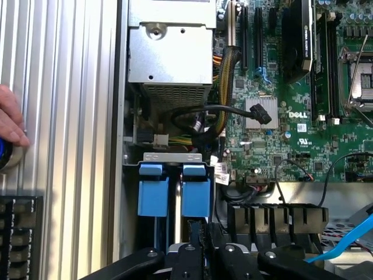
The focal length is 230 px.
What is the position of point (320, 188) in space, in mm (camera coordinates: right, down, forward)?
(195, 67, 331)

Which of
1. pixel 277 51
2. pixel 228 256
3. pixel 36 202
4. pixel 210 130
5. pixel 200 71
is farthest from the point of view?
pixel 277 51

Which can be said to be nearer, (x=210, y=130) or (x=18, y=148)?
(x=210, y=130)

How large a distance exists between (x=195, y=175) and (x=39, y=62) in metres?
0.318

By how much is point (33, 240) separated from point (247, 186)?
29.5 cm

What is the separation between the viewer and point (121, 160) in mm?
161

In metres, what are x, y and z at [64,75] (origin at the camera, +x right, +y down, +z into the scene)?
(-0.184, -0.101, 0.342)

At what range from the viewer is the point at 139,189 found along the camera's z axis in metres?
0.170

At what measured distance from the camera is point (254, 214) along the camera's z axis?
23.6 cm

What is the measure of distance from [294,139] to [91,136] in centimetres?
29.1

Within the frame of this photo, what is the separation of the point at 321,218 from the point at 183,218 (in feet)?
0.517

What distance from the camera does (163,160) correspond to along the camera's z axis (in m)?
0.174

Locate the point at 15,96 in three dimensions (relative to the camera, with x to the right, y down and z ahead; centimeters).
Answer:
(-25.3, -6.8, 33.6)

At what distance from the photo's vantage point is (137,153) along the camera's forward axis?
194mm

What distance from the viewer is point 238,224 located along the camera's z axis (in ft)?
0.767

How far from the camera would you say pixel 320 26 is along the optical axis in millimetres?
309

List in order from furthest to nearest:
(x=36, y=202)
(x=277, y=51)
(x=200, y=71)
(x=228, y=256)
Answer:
(x=277, y=51) > (x=36, y=202) > (x=200, y=71) > (x=228, y=256)

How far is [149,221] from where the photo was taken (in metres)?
0.205

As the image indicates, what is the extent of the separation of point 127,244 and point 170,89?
0.448 feet

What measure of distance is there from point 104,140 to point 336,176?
336 mm

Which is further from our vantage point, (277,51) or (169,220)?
(277,51)

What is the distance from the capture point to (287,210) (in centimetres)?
23.8

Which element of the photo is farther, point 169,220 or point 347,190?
point 347,190
